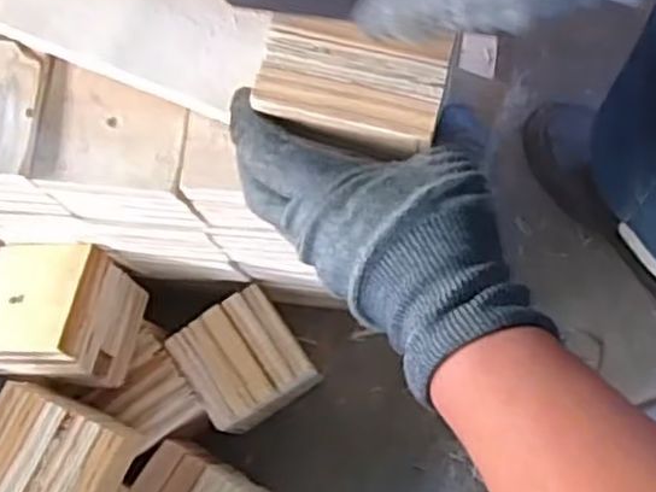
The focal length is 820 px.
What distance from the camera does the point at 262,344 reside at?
0.71 meters

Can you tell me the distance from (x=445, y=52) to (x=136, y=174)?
219 millimetres

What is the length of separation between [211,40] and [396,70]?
0.16 metres

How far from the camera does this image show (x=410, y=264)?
0.37 metres

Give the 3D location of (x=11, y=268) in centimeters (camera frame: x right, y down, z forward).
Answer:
(-24.4, 1.9, 68.0)

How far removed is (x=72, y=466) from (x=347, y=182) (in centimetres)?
34.6

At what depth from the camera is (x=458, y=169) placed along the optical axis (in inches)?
15.62

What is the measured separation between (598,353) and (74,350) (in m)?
0.46

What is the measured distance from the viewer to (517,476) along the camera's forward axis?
30.7cm

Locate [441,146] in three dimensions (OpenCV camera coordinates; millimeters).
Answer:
(57, -48, 405)

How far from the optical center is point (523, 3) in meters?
0.34

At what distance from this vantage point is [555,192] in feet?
2.58

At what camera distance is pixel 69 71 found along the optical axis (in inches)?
21.69

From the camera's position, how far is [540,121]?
2.595ft

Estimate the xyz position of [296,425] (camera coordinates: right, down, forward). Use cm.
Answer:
(-2.8, 16.9, 77.1)

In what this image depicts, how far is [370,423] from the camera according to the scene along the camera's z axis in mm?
761
